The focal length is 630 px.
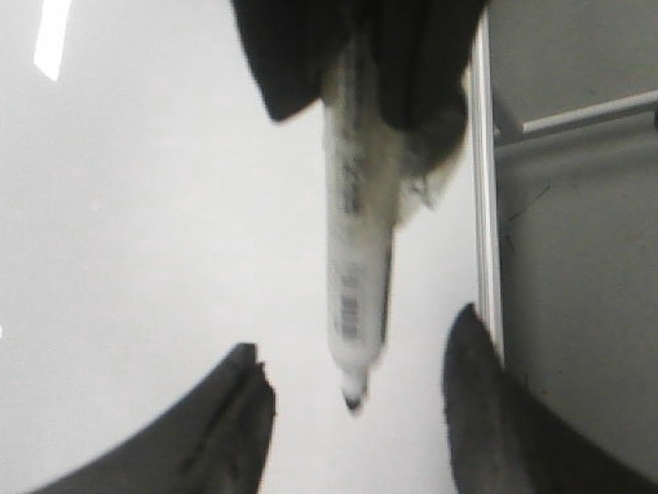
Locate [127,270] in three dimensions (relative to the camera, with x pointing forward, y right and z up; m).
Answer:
(0.325, -0.101, -0.012)

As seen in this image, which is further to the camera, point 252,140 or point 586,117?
point 586,117

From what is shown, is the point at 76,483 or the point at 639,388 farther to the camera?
the point at 639,388

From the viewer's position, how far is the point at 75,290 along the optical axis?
0.314m

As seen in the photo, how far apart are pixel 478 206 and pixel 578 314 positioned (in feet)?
2.565

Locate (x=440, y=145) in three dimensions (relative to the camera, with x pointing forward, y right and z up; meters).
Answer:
(0.123, 0.022, 0.020)

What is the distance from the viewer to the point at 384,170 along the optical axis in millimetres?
120

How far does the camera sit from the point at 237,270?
343 mm

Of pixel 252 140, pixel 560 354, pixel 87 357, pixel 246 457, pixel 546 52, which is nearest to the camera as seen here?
pixel 246 457

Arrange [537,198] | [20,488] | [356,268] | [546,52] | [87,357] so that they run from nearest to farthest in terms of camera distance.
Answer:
1. [356,268]
2. [20,488]
3. [87,357]
4. [537,198]
5. [546,52]

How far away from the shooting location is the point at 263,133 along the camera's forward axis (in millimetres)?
370

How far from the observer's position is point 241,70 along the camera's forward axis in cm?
37.7

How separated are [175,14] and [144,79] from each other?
0.047 metres

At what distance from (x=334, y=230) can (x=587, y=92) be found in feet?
4.265

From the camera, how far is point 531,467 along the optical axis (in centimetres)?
8.0

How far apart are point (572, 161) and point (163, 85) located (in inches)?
41.34

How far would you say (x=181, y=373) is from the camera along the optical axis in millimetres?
322

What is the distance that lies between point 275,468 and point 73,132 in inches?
7.93

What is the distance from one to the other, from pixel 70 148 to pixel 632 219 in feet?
3.454

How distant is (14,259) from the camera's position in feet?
1.014

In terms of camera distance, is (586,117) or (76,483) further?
(586,117)

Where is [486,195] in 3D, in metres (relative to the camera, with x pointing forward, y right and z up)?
(0.453, 0.114, 0.037)

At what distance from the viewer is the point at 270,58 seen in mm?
99
